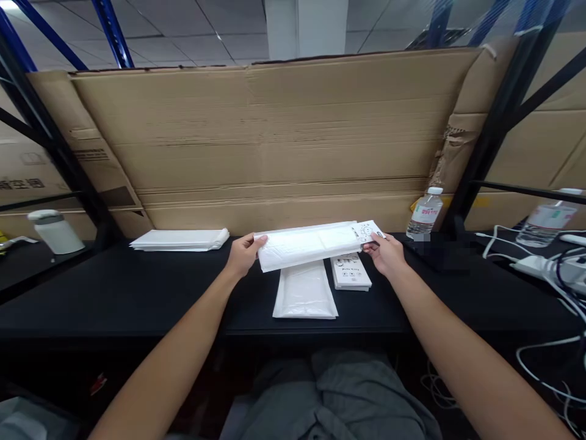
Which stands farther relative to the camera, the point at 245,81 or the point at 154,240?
the point at 154,240

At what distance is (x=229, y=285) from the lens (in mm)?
339

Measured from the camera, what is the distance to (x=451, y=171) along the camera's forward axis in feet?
1.78

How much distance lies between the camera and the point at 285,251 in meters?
0.39

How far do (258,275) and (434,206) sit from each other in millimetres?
546

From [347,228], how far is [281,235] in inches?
6.33

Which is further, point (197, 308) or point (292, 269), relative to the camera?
point (292, 269)

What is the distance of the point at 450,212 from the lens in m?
0.61

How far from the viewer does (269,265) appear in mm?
377

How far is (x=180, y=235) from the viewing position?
57.5 centimetres

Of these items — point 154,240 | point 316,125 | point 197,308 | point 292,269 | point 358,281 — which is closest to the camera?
point 197,308

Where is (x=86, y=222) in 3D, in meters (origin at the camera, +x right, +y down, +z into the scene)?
(-0.855, 0.012, 0.775)

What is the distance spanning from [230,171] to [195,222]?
261 mm

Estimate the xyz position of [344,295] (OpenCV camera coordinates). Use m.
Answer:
(0.103, 0.198, 0.383)

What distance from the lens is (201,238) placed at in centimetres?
57.0

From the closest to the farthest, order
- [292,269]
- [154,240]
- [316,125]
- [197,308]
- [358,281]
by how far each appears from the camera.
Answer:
[197,308], [358,281], [292,269], [316,125], [154,240]

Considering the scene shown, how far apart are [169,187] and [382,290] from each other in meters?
0.68

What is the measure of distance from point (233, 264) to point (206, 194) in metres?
0.36

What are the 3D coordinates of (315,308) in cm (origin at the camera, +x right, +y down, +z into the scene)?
(4.0, 20.1, 33.2)

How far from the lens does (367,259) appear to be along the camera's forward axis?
45.7 centimetres

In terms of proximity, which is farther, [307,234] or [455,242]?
[455,242]

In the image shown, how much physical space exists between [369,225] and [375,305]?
221 millimetres

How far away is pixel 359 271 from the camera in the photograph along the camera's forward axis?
41.2 centimetres
